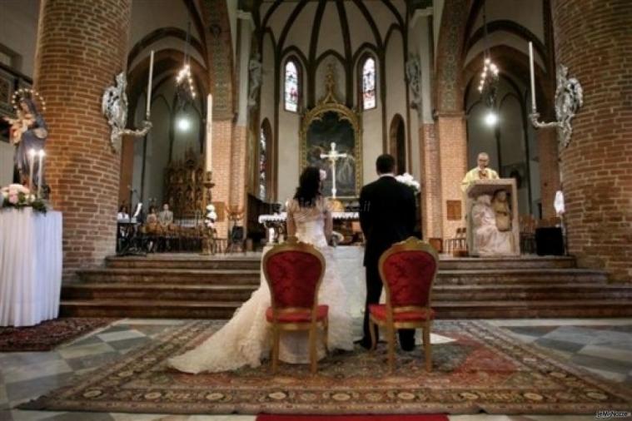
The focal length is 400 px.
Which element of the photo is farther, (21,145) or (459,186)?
(459,186)

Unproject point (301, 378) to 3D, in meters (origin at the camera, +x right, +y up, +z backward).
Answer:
(-0.10, -1.16, -2.71)

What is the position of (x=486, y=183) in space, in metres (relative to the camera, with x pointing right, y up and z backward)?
(2.75, 0.44, -6.37)

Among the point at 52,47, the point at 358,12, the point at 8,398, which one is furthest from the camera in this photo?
the point at 358,12

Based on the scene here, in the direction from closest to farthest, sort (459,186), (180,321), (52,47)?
(180,321) → (52,47) → (459,186)

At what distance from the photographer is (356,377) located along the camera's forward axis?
273cm

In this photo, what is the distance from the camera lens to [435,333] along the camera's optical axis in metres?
4.01

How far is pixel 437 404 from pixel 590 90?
5726mm

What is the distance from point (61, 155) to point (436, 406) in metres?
5.72

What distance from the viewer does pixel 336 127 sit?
17.4m

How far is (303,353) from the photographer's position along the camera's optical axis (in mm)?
3104

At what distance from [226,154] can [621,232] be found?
9.16 metres

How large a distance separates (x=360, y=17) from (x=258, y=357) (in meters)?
17.3

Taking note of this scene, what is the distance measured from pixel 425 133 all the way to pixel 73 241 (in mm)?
9653

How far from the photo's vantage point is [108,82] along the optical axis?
5.98 m

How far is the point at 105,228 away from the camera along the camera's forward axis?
588 centimetres

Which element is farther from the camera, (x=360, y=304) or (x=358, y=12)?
(x=358, y=12)

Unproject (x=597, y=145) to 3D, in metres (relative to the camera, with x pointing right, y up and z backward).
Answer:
(4.07, 0.95, -5.72)

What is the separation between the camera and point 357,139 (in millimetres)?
17234

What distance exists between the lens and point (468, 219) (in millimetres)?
6898

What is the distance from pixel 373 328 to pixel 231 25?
10.5 m

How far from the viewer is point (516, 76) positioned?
1609cm

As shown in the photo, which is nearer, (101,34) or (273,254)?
(273,254)
